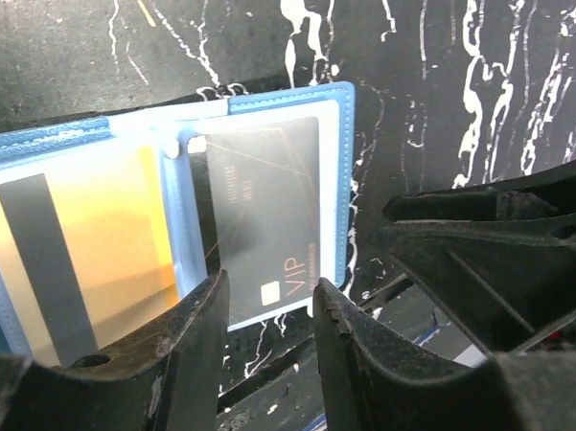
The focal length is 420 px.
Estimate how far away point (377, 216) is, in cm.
24.6
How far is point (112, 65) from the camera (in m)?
0.13
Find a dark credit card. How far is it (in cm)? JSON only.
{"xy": [255, 163], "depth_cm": 15.7}
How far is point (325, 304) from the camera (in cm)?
11.4
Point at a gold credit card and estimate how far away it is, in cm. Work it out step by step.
Pixel: (71, 217)
Edge pixels: (0, 276), (167, 232)
Span in pixels = √((167 − 0)² + (276 − 232)²) = 173 px
Actual span ≈ 5.2 cm
Distance from the camera = focal length × actual span / span in pixels = 420 × 5.2 / 173 = 12.6 cm
